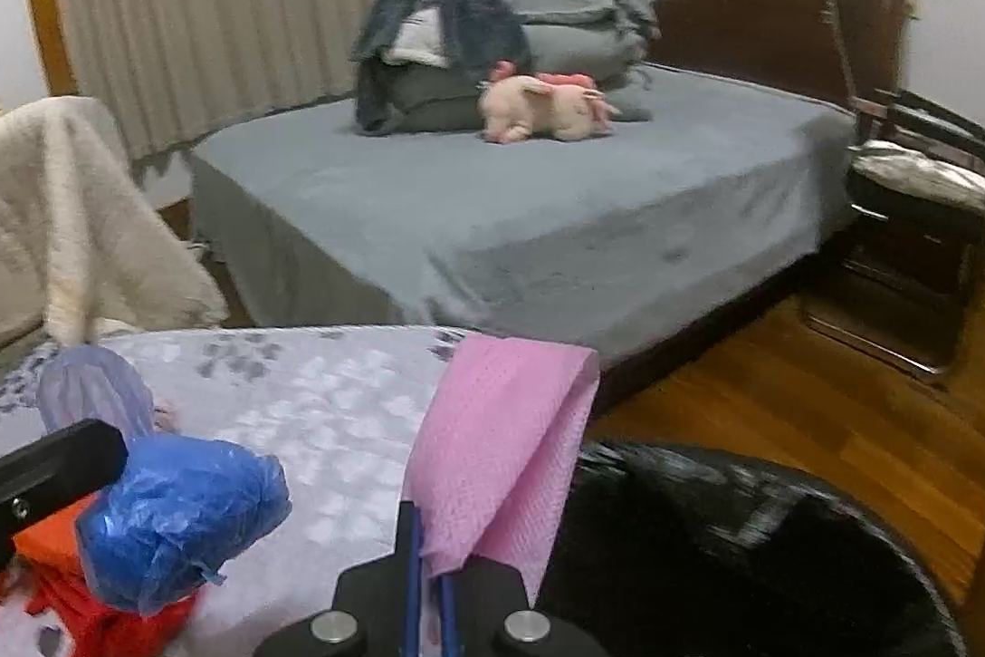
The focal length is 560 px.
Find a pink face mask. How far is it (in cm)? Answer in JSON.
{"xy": [496, 461], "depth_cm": 11.1}
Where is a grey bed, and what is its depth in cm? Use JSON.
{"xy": [514, 217], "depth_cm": 78.8}
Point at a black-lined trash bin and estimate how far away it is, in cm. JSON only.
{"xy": [786, 606], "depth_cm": 26.9}
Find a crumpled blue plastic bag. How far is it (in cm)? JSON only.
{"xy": [184, 520], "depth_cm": 13.7}
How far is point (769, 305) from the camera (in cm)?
130.8
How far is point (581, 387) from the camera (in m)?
0.133
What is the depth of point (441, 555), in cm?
10.0
